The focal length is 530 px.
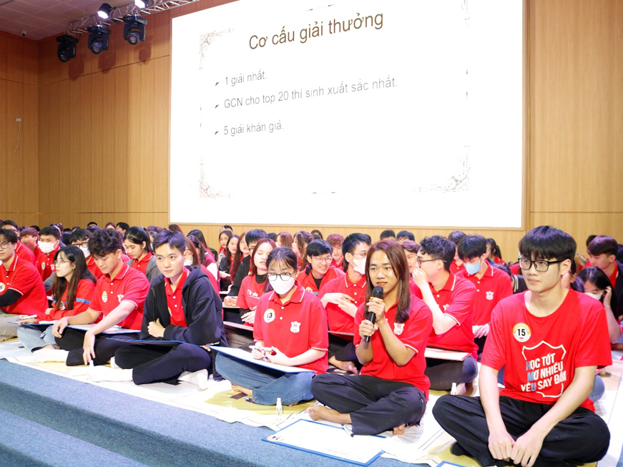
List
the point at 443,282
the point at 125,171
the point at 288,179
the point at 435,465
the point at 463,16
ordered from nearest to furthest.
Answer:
the point at 435,465 → the point at 443,282 → the point at 463,16 → the point at 288,179 → the point at 125,171

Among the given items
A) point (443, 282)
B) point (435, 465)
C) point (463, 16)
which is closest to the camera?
point (435, 465)

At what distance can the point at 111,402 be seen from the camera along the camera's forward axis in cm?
287

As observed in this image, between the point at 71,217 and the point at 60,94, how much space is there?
2.81m

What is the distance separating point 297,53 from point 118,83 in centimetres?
467

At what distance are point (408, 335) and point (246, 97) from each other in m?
6.85

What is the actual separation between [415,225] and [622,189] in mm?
2407

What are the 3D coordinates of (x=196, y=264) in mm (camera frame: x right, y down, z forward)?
(-884, 242, 4115)

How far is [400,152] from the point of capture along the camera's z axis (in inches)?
276

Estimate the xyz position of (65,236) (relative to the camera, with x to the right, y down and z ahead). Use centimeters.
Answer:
(-289, 3, 632)

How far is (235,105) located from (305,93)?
141cm

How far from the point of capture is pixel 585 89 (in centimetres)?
614

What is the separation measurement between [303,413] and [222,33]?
758 centimetres

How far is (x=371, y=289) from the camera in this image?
2440mm

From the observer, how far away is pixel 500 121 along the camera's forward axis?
250 inches

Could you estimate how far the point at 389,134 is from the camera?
23.3 feet

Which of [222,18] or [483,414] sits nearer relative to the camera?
[483,414]

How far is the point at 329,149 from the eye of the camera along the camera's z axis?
7.65 meters

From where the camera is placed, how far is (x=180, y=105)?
375 inches

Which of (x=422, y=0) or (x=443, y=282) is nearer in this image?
(x=443, y=282)

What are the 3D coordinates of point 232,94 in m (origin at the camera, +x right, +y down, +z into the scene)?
(-1.30, -2.28, 8.75)

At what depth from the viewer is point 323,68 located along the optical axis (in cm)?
770
